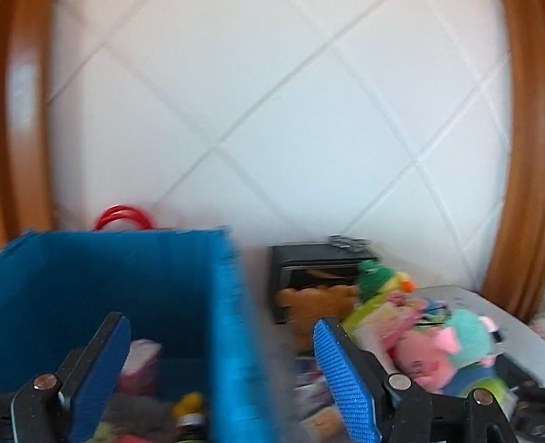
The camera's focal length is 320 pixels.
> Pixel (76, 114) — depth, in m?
around 0.635 m
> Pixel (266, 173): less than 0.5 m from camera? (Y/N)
N
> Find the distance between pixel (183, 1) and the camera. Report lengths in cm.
around 61.9 cm
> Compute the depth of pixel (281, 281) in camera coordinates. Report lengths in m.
around 0.733 m
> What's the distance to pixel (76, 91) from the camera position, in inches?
around 24.3 in
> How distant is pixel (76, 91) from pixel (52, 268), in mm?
around 439 mm
